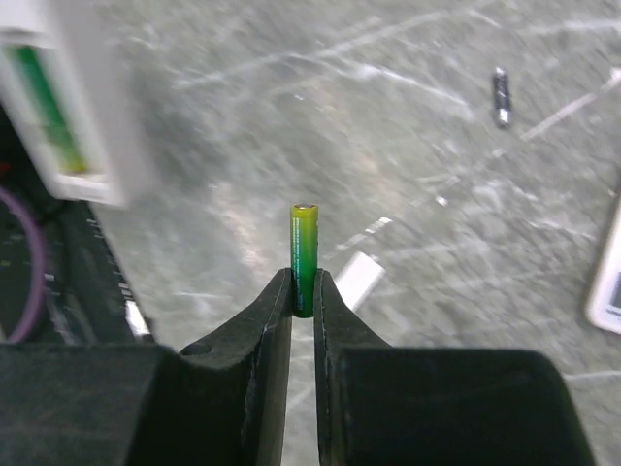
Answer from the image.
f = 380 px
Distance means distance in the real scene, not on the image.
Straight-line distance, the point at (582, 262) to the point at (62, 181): 32.1 centimeters.
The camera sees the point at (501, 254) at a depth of 28.4 centimeters.
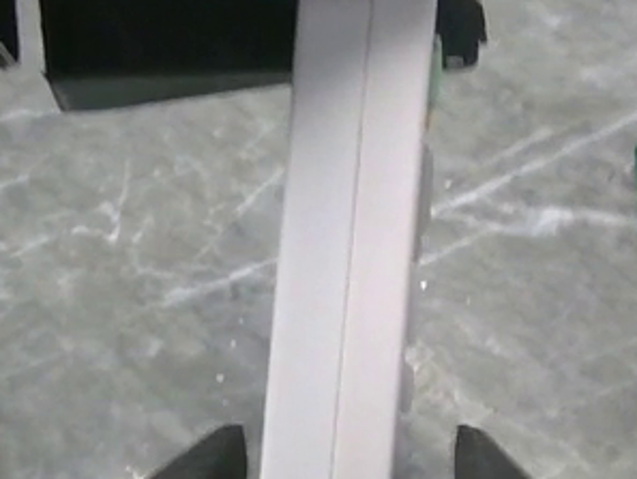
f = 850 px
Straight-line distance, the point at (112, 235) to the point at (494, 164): 17.4 centimeters.
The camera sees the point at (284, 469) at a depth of 11.9 centimeters.
